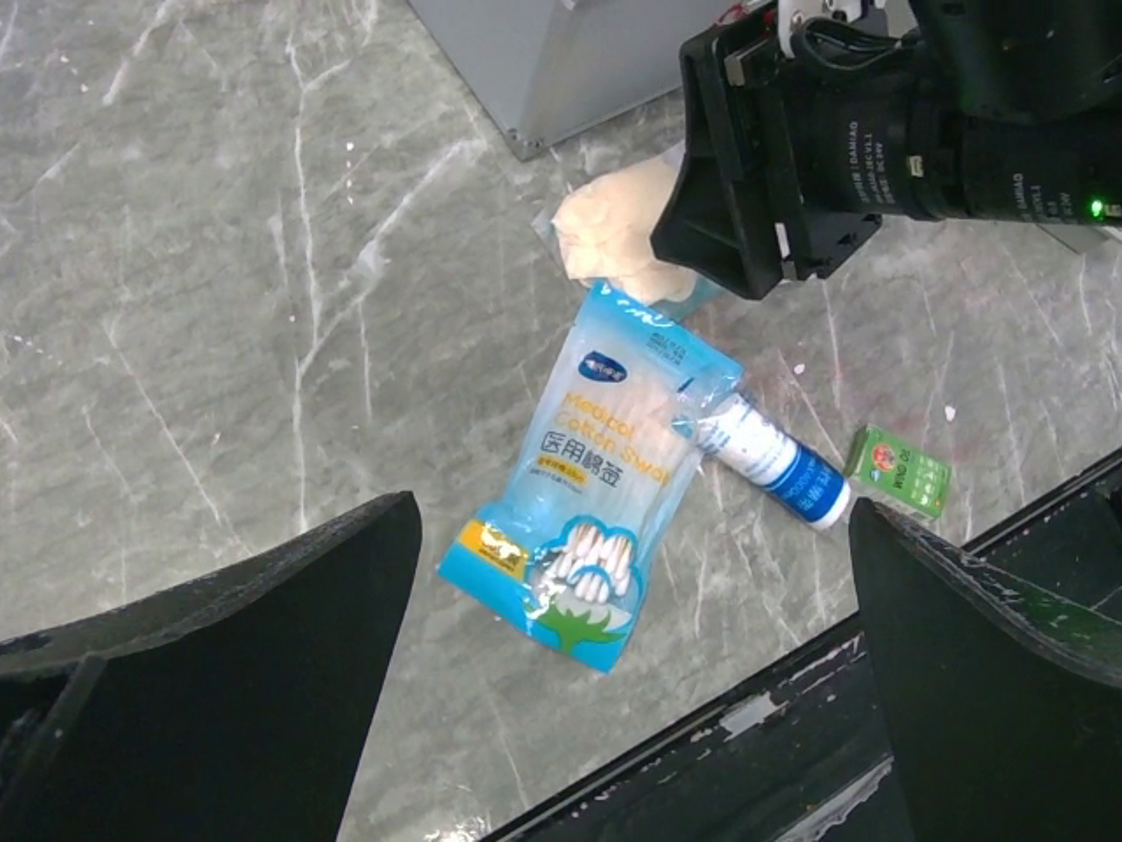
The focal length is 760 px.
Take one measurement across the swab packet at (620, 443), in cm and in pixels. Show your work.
Actual span ≈ 17.4 cm
Endpoints: (519, 628), (684, 329)
Span in the image = √((684 − 519)² + (628 − 329)²) = 342 px
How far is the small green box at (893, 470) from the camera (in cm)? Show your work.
Actual span ≈ 6.0 cm
Endpoints: (852, 450), (946, 497)
Span in the image = √((946 − 852)² + (497 − 450)²) = 105 px
Depth = focal length × actual span / span in the image = 760 × 6.0 / 105 = 43.4 cm
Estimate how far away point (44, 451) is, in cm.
29.8
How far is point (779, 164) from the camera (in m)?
0.27
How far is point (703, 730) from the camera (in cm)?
36.3
